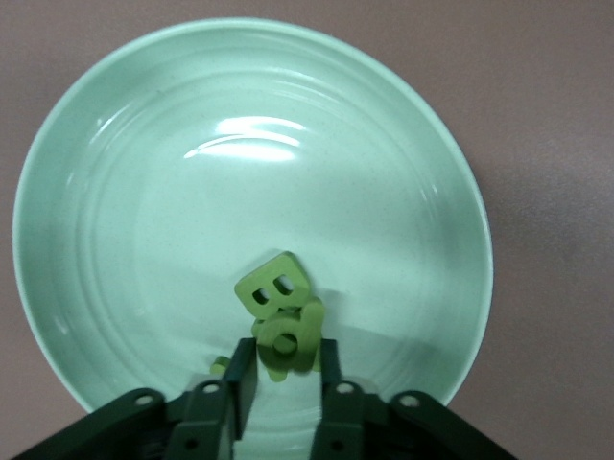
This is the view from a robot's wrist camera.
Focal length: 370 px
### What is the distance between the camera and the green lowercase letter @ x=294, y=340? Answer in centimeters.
14.7 cm

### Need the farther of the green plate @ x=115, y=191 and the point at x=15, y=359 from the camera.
the point at x=15, y=359

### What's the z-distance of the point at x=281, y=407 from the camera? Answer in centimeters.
18.5 cm

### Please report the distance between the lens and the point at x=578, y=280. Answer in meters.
0.163 m

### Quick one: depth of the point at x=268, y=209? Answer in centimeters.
16.7 cm

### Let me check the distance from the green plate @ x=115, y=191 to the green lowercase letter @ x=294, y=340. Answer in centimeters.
10.5 cm

